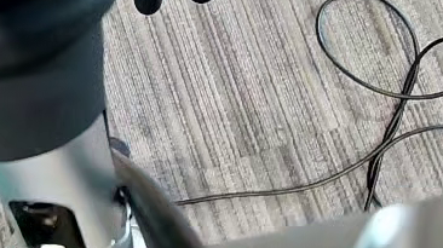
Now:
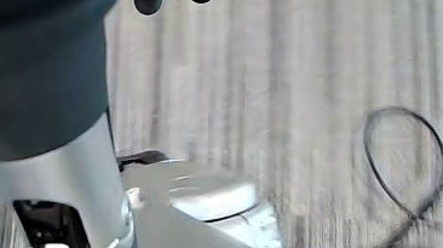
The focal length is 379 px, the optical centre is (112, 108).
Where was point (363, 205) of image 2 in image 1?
[344, 107]
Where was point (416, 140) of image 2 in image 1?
[373, 19]
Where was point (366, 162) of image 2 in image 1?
[329, 63]
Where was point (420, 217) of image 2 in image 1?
[407, 95]
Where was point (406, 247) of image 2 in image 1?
[405, 132]
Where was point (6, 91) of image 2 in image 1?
on the gripper
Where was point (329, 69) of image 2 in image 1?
out of view
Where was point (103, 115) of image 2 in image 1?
on the gripper
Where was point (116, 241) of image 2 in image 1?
on the gripper
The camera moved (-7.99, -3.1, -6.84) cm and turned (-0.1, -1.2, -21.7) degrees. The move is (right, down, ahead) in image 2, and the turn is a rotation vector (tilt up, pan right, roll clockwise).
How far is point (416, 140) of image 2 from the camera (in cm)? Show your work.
In image 1: (373, 19)
Lens distortion: small
Without the rotation = (373, 19) rotated by (0.1, 1.2, 21.7) degrees = (400, 123)
Parallax in y = 123 − 140 = -17 px
Pixels from centre = 123 − 108 = 15 px
Depth = (focal length × move down − pixels from centre × move ahead) ÷ parallax = (379 × (-3.1) − 15 × (-6.84)) ÷ (-17) = (-1174.9 − (-102.6)) ÷ (-17) = -1072.3 ÷ (-17) = 63.1 cm
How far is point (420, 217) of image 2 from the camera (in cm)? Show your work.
In image 1: (407, 95)
Lens distortion: small
Without the rotation = (407, 95) rotated by (0.1, 1.2, 21.7) degrees = (403, 207)
Parallax in x = 403 − 420 = -17 px
Pixels from centre = 403 − 112 = 291 px
Depth = (focal length × move right − pixels from centre × move ahead) ÷ parallax = (379 × (-7.99) − 291 × (-6.84)) ÷ (-17) = (-3028.21 − (-1990.44)) ÷ (-17) = -1037.77 ÷ (-17) = 61.0 cm
